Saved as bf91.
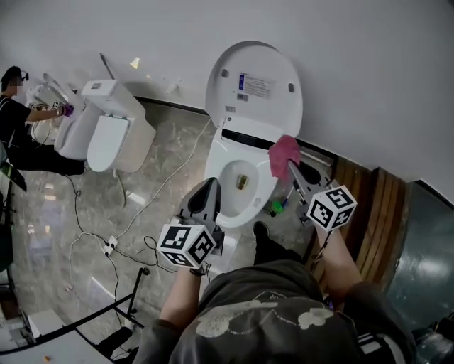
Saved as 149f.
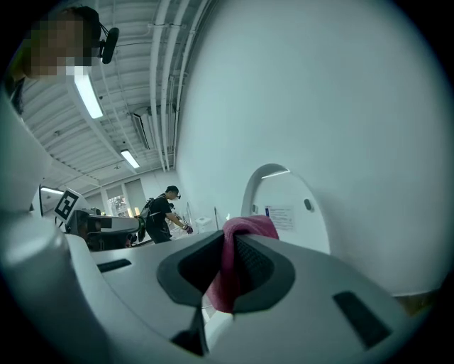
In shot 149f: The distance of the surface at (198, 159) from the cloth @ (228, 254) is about 143.3 centimeters.
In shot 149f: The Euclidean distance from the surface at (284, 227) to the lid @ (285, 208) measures 8.5 centimeters.
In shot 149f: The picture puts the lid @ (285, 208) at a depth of 37.9 centimeters.
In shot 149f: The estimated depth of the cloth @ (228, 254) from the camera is 9.3 centimeters.
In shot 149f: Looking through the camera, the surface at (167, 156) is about 301.0 centimeters away.
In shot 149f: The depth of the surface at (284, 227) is 38.3 centimeters.
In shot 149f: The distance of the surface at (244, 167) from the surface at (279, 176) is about 33.6 centimeters.
